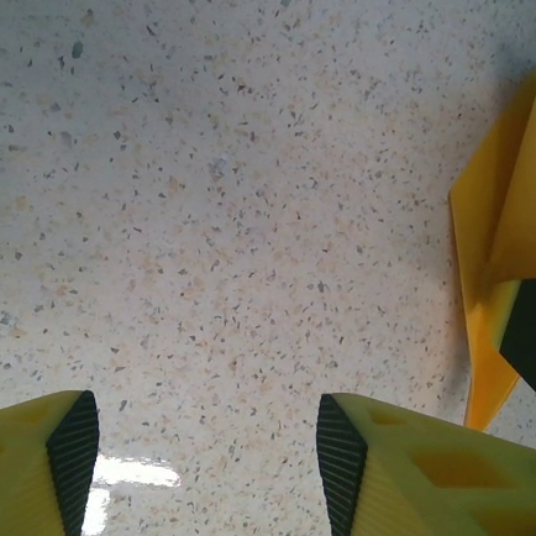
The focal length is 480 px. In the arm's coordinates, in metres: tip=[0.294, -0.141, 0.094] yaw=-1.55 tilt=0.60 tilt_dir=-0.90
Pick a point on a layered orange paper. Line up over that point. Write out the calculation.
Layered orange paper: pixel (519, 199)
Going straight down, the gripper lands at: (92, 310)
Gap right in the picture: about 0.213 m
Gap up in the picture: about 0.035 m
Picture right, in the arm's axes = (cos(yaw), sin(yaw)) = (cos(-1.55), sin(-1.55)) = (0.021, -1.000)
Picture up, in the arm's axes = (-sin(yaw), cos(yaw)) = (1.000, 0.021)
Move = gap right * picture right + gap up * picture up = 0.213 * (0.021, -1.000) + 0.035 * (1.000, 0.021) = (0.039, -0.212) m
New position = tip + move = (0.294, -0.141) + (0.039, -0.212) = (0.333, -0.353) m
Distance to move = sqrt(0.039^2 + (-0.212)^2) = 0.216 m
Already lined up (within 0.02 m)? 0.216 >= 0.02, so no
